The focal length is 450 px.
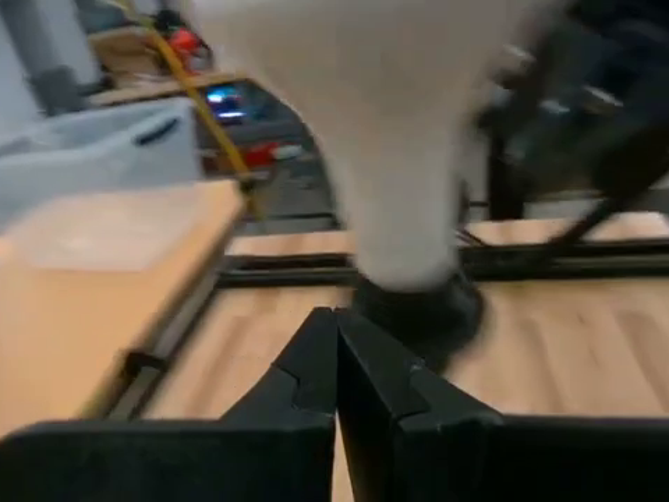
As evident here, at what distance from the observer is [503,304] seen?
2.101 feet

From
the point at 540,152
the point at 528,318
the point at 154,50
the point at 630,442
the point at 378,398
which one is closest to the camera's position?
the point at 630,442

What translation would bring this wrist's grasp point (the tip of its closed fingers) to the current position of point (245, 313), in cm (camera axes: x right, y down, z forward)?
(-14.4, 8.0, 60.9)

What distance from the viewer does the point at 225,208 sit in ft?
3.478

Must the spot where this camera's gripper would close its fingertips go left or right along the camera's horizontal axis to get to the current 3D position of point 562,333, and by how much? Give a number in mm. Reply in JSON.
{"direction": "right", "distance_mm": 277}

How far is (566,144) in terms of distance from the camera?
19.3cm

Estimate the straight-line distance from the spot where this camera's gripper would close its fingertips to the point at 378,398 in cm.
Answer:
4.2

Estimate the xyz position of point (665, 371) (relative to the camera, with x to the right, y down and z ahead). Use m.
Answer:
(0.352, 0.129, 0.509)

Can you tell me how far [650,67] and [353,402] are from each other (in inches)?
7.82

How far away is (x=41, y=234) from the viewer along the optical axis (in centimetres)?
85.9

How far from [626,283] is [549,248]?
10.6 centimetres

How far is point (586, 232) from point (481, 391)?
0.271 metres

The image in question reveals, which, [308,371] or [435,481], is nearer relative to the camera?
[435,481]

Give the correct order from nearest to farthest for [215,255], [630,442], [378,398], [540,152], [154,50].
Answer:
1. [630,442]
2. [378,398]
3. [540,152]
4. [215,255]
5. [154,50]

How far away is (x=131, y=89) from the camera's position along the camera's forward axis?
2.232 meters

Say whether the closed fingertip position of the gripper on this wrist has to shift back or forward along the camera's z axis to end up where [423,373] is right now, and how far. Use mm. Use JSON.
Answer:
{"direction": "back", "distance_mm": 35}

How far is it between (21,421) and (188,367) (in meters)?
0.224

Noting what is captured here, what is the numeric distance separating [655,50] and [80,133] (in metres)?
1.103

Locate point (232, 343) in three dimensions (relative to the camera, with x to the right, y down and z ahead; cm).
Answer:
(-15.3, 13.7, 65.8)

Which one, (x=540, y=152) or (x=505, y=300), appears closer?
(x=540, y=152)

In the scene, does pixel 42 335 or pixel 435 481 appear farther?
pixel 42 335

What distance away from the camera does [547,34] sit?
0.215 meters

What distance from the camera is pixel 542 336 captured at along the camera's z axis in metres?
0.578

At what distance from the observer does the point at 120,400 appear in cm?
59.1

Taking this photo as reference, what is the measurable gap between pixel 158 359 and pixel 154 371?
0.064 ft

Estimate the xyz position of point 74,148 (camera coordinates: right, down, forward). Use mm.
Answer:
(-620, -245, 1024)

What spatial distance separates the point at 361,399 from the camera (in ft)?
0.253
